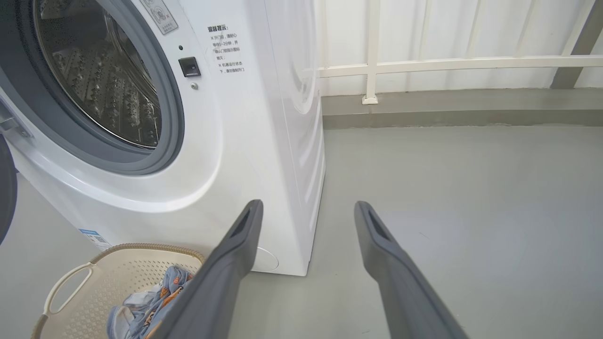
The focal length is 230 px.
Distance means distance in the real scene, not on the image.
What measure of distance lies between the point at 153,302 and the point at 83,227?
0.276 metres

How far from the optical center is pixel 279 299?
486mm

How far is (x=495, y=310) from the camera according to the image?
41.3cm

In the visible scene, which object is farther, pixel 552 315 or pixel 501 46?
pixel 501 46

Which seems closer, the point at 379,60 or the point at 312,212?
the point at 312,212

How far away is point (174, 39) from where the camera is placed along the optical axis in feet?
0.842

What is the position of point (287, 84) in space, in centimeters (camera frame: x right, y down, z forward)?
(-2.1, -11.8, 32.9)

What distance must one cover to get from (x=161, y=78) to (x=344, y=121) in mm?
828

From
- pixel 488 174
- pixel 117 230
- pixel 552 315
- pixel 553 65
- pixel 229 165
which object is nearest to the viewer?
pixel 229 165

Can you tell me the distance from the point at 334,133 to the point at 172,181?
0.755 m

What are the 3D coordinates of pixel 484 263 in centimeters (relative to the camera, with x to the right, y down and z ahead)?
(39.2, 20.5, 48.6)

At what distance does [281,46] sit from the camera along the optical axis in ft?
0.987

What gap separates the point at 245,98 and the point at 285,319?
1.394 ft

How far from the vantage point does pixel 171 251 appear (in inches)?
18.39

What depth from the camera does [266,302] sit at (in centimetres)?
48.7

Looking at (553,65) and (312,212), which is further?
(553,65)

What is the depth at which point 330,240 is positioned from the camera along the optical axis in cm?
58.9

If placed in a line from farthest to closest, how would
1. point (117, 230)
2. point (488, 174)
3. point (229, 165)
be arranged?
1. point (488, 174)
2. point (117, 230)
3. point (229, 165)

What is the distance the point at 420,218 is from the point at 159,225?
61.7cm

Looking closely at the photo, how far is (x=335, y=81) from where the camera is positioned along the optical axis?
3.583 feet

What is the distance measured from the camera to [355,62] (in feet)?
3.213

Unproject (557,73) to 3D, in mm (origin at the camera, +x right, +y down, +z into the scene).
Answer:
(1081, -403, 921)

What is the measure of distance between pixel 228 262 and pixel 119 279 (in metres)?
0.620
